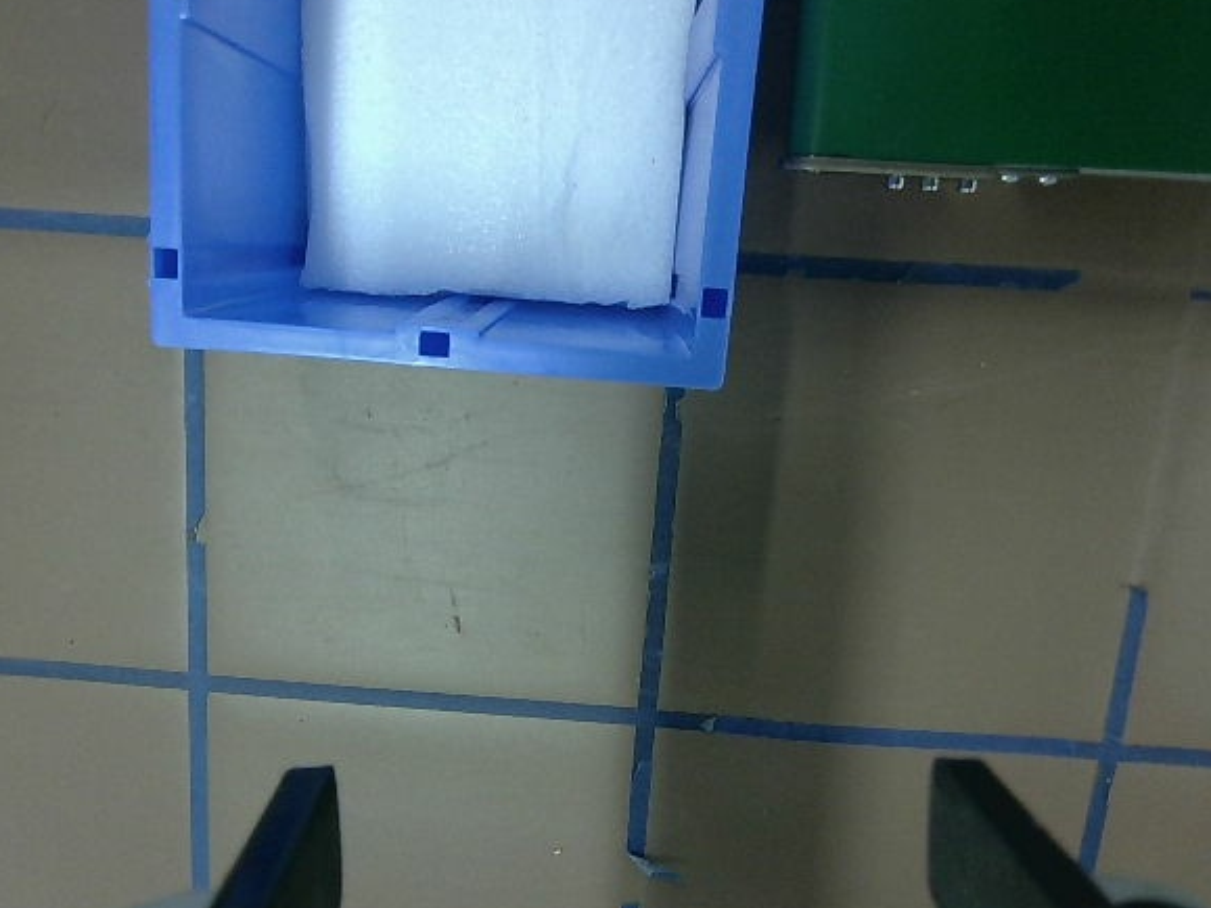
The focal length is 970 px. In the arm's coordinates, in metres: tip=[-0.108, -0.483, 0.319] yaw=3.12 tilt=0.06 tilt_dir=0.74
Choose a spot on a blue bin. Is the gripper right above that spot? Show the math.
Blue bin: pixel (226, 101)
Going straight down, the gripper lands at: (610, 453)
Error right in the picture ~ -0.140 m
Error up in the picture ~ 0.153 m
Picture right, in the arm's axes = (cos(yaw), sin(yaw)) = (cos(3.12), sin(3.12)) = (-1.000, 0.022)
Picture up, in the arm's axes = (-sin(yaw), cos(yaw)) = (-0.022, -1.000)
Move = error right * picture right + error up * picture up = -0.140 * (-1.000, 0.022) + 0.153 * (-0.022, -1.000) = (0.137, -0.156) m
New position = tip + move = (-0.108, -0.483) + (0.137, -0.156) = (0.029, -0.639) m
Distance to move = sqrt(0.137**2 + (-0.156)**2) = 0.208 m
Lined up (within 0.02 m)? 0.208 >= 0.02, so no
